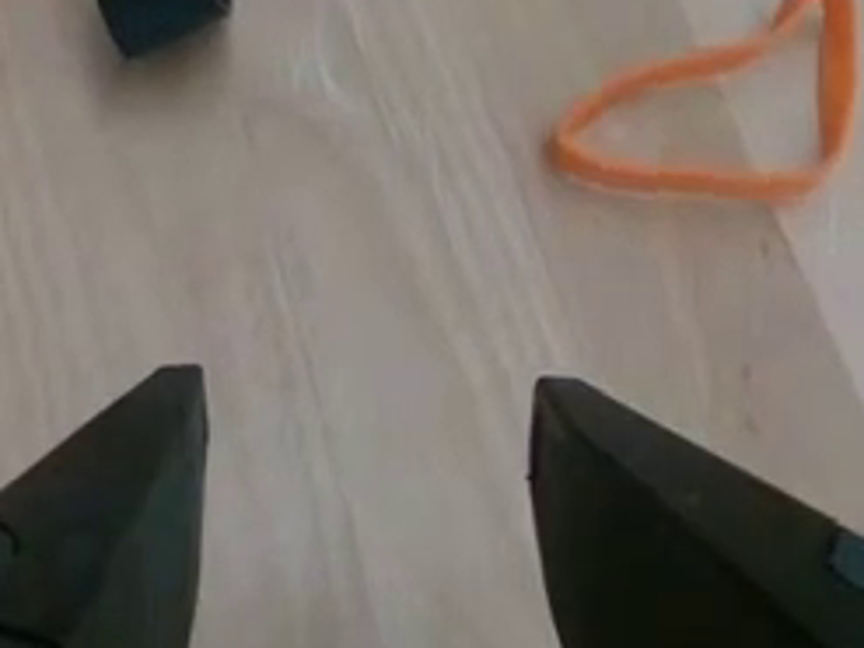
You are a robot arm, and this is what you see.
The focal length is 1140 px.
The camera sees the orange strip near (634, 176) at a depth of 21.0 centimetres.
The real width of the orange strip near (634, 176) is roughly 3.3 centimetres.
